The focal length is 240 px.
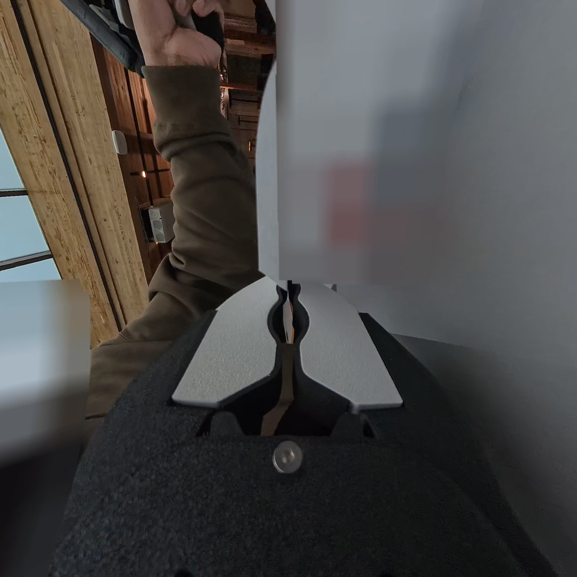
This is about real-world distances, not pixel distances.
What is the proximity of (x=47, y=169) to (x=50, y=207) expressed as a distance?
459 millimetres

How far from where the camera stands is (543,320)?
0.07 metres

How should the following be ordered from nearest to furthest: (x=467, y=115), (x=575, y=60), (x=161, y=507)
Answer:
1. (x=161, y=507)
2. (x=575, y=60)
3. (x=467, y=115)

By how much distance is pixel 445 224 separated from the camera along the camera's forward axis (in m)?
0.11

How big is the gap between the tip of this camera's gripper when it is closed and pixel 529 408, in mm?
112

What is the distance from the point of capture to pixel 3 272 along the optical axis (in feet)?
9.90

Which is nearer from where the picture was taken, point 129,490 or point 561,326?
point 129,490

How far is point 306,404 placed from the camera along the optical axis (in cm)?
7.3

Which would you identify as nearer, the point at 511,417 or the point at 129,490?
the point at 129,490

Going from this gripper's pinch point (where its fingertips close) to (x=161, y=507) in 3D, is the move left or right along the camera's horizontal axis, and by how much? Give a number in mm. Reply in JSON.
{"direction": "left", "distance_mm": 22}

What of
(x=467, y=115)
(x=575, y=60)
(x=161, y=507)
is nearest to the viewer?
(x=161, y=507)

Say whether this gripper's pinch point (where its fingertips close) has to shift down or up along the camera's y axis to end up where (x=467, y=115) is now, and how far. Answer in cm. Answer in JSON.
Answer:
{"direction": "up", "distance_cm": 6.0}

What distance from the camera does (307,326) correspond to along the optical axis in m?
0.09

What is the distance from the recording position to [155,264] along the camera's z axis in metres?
4.62

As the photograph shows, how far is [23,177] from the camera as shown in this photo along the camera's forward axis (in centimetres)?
295.2

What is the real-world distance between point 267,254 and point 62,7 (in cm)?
417.9

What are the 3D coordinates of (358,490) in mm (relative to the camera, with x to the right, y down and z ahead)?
(13, 38, 45)

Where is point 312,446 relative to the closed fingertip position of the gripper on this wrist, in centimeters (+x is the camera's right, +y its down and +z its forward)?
(0.6, 4.2, -9.3)

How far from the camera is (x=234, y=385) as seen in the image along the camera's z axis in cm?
6.8

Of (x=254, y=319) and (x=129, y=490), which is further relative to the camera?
(x=254, y=319)

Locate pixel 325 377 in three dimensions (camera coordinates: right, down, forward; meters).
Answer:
(0.011, 0.026, 0.071)

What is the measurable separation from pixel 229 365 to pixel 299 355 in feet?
0.07

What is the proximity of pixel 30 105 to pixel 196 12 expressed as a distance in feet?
13.13

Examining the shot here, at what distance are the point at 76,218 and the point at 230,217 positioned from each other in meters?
4.03

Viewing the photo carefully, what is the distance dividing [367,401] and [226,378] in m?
0.04

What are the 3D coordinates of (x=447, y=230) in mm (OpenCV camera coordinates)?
(69, -25, 105)

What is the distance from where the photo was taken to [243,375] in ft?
0.23
